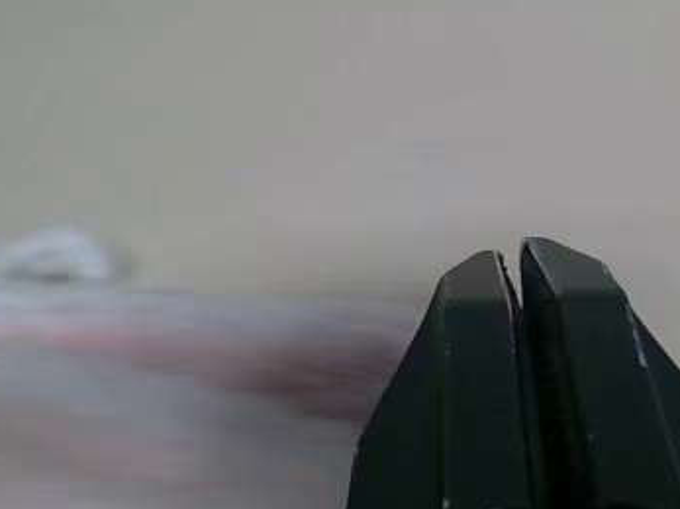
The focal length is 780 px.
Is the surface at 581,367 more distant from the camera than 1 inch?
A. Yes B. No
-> A
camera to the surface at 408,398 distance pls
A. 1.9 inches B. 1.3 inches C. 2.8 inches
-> C
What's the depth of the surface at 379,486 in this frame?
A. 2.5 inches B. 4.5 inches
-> A
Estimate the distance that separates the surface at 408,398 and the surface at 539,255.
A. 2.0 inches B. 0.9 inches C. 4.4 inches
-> B
